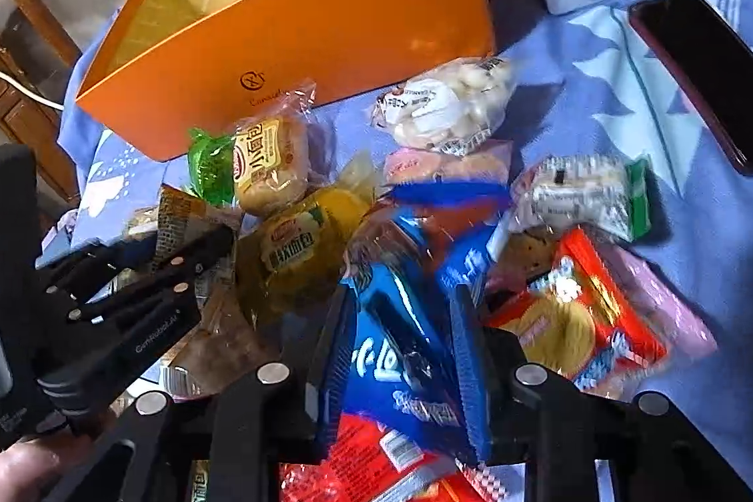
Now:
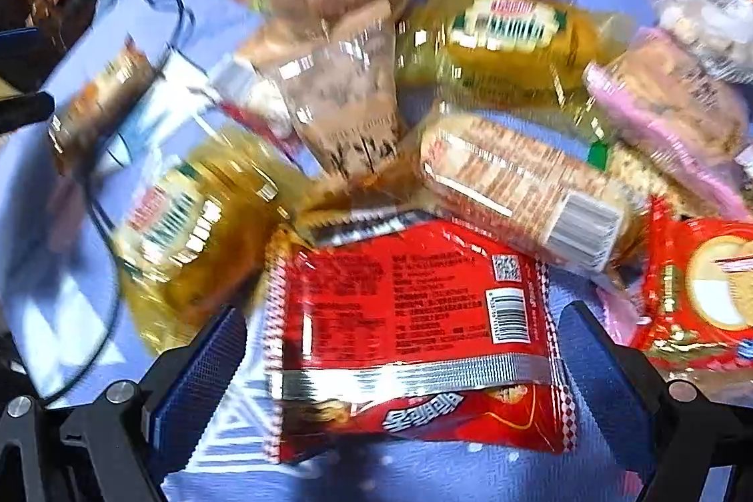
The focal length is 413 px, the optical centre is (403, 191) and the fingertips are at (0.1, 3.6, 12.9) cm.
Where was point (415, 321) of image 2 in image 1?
[352, 481]
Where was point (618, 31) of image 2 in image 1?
[370, 174]
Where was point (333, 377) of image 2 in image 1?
out of view
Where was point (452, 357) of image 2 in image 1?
[382, 490]
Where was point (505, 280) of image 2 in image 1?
[385, 428]
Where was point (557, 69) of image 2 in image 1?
[337, 244]
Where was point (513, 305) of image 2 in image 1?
[399, 440]
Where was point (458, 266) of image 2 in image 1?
[357, 434]
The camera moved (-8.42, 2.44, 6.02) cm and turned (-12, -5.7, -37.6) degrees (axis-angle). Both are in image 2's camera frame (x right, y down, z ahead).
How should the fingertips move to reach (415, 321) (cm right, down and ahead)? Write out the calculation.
Match in image 1: (352, 481)
Lens distortion: too large to triangulate
Estimated depth ≈ 13.6 cm
Right of the camera = (x − centre x) × depth ÷ focal length = (415 − 403) × 13.6 ÷ 413 = 0.4 cm
Down from the camera = (y − centre y) × depth ÷ focal length = (321 − 191) × 13.6 ÷ 413 = 4.3 cm
From the fingertips = (right, down, depth) − fingertips = (0.4, 4.3, 13.6) − (0.1, 3.6, 12.9) = (0.3, 0.7, 0.7) cm
Between the fingers? yes
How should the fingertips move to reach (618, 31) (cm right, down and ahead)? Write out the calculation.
Match in image 1: (370, 174)
Lens distortion: too large to triangulate
Estimated depth ≈ 17.5 cm
Right of the camera ≈ 10.8 cm
Down from the camera ≈ -8.1 cm
From the fingertips = (right, down, depth) − fingertips = (10.8, -8.1, 17.5) − (0.1, 3.6, 12.9) = (10.7, -11.7, 4.6) cm
Between the fingers? no
